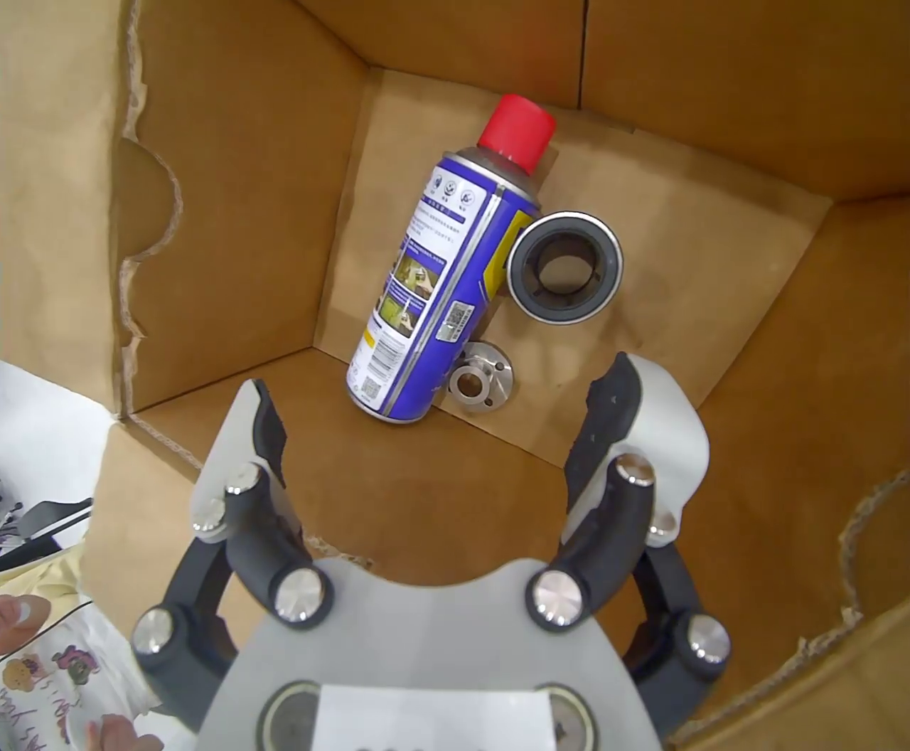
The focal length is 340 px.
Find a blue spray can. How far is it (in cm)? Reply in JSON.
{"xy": [442, 285], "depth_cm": 18.1}
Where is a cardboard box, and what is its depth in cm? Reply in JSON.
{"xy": [234, 177], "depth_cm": 17.2}
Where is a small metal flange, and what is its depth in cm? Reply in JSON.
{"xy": [482, 385], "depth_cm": 23.9}
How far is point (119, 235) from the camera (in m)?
0.14
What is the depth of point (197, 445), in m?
0.17
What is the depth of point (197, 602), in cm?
6.7
